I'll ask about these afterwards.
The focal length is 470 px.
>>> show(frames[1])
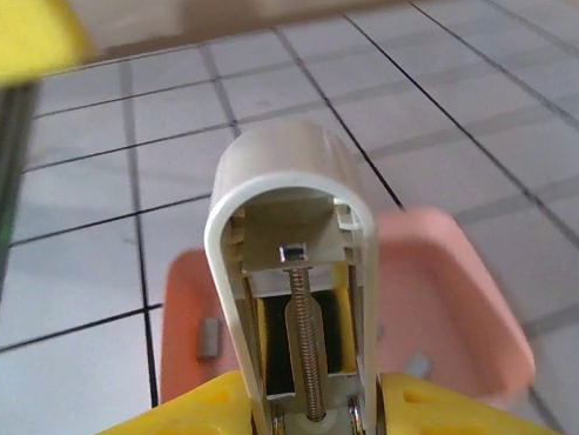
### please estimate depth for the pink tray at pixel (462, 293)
Somewhere near 27.9 centimetres.

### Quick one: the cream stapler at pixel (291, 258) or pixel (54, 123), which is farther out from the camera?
It would be pixel (54, 123).

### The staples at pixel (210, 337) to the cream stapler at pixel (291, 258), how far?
Somewhere around 23.5 centimetres.

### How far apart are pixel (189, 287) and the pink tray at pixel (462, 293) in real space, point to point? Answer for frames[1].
Straight line: 17.0 centimetres.

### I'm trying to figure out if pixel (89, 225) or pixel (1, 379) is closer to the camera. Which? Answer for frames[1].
Pixel (1, 379) is closest.

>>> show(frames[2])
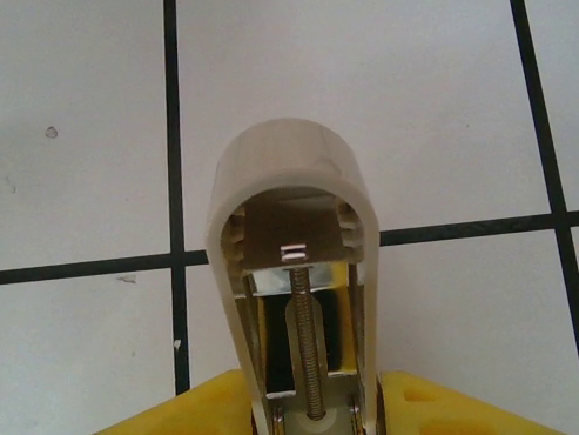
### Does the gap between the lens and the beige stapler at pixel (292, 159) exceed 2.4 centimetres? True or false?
True

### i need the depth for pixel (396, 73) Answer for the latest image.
Estimated at 12.8 centimetres.

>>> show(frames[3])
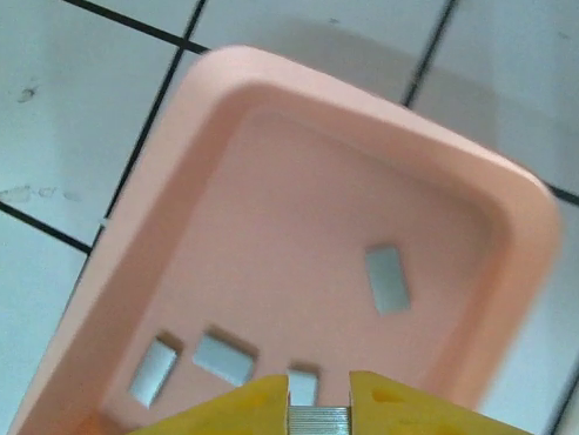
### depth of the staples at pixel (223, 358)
18.8 centimetres from the camera.

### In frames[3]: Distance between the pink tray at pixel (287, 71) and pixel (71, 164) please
approx 11.5 centimetres

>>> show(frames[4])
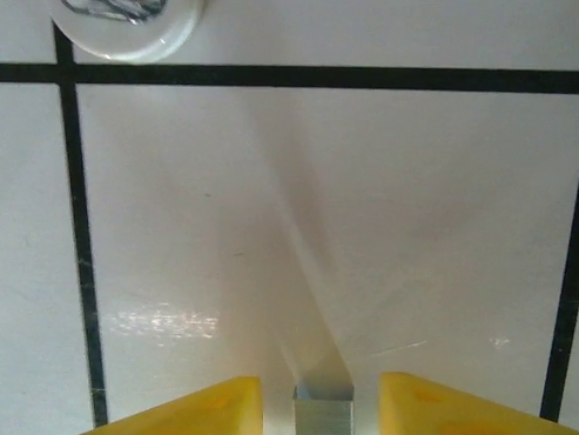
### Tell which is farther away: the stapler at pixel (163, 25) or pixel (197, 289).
Pixel (197, 289), by depth.

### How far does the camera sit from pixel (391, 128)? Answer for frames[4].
It's 8.5 centimetres away.

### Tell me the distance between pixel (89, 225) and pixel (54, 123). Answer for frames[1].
Roughly 17.9 centimetres in a straight line.

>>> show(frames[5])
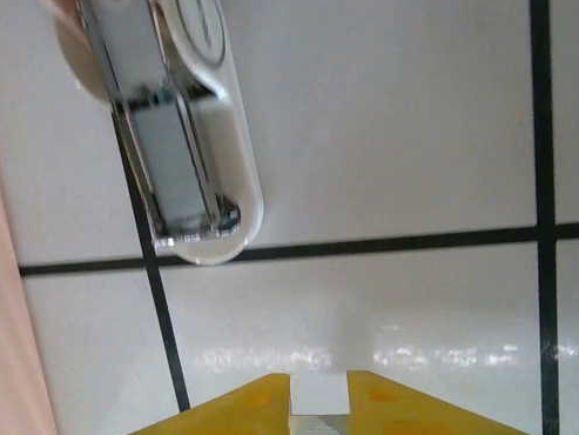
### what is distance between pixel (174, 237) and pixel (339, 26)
Roughly 6.1 centimetres.

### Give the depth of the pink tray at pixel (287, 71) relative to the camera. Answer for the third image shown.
The camera is 15.9 centimetres from the pink tray at pixel (287, 71).

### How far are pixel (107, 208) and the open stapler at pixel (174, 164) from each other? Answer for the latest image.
It's about 3.8 centimetres.

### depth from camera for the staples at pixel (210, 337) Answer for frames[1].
The staples at pixel (210, 337) sits about 28.4 centimetres away.

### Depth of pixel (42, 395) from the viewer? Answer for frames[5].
About 14.8 centimetres.

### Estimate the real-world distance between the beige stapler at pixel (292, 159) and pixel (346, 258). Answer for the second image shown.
Somewhere around 1.5 centimetres.

